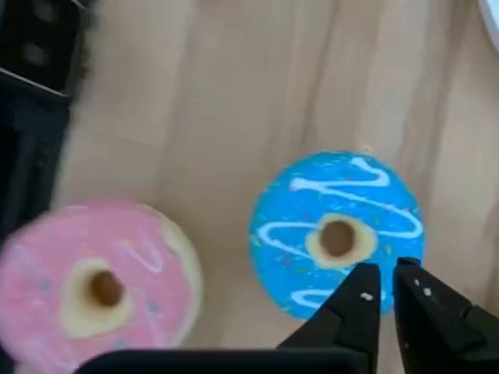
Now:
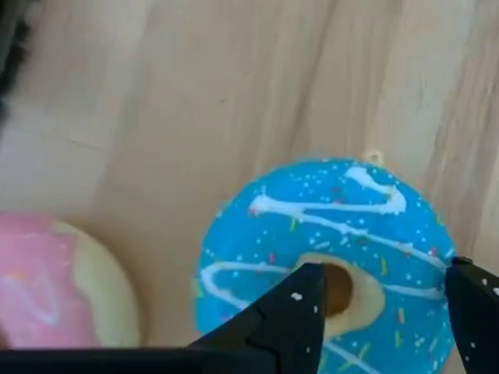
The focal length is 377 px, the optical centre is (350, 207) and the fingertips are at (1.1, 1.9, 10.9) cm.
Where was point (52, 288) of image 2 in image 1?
[155, 248]
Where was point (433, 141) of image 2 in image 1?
[401, 135]
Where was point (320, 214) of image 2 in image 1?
[336, 188]
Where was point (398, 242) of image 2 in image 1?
[385, 204]
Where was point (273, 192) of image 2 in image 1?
[306, 175]
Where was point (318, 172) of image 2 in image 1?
[333, 161]
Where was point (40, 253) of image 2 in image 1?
[139, 224]
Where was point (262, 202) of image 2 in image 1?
[299, 182]
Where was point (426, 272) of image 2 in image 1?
[403, 222]
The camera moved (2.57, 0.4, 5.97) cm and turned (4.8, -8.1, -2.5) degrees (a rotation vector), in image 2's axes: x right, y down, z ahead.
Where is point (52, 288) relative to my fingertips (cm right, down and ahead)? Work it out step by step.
Match in image 1: (155, 248)
Lens distortion: small
Corrected for the turn = (155, 248) rotated by (-4.8, 8.1, 2.5) degrees = (214, 270)
Shift in x = 214 - 52 = 162 px
Pixels from centre = 214 - 350 = -136 px
Depth = (focal length * move right - pixels from centre * move ahead) / shift = (377 * 2.57 - (-136) * 5.97) / 162 = (968.89 - (-811.92)) / 162 = 1780.81 / 162 = 11.0 cm
Right of the camera = (x - centre x) * depth / focal length = (52 - 350) * 11.0 / 377 = -8.7 cm
Down from the camera = (y - centre y) * depth / focal length = (288 - 207) * 11.0 / 377 = 2.4 cm
From the fingertips = (right, down, depth) - fingertips = (-8.7, 2.4, 11.0) - (1.1, 1.9, 10.9) = (-9.8, 0.5, 0.1) cm
Would the fingertips close on that exact spot? no
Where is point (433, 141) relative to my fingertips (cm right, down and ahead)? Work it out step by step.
Match in image 1: (401, 135)
Lens distortion: small
Corrected for the turn = (401, 135) rotated by (-4.8, 8.1, 2.5) degrees = (458, 169)
Shift in y = 169 - 141 = 28 px
Pixels from centre = 169 - 207 = -38 px
Depth = (focal length * move down - pixels from centre * move ahead) / shift = (377 * 0.4 - (-38) * 5.97) / 28 = (150.8 - (-226.86)) / 28 = 377.66 / 28 = 13.5 cm
Right of the camera = (x - centre x) * depth / focal length = (433 - 350) * 13.5 / 377 = 3.0 cm
Down from the camera = (y - centre y) * depth / focal length = (141 - 207) * 13.5 / 377 = -2.4 cm
From the fingertips = (right, down, depth) - fingertips = (3.0, -2.4, 13.5) - (1.1, 1.9, 10.9) = (1.9, -4.3, 2.6) cm
Would the fingertips close on that exact spot? no
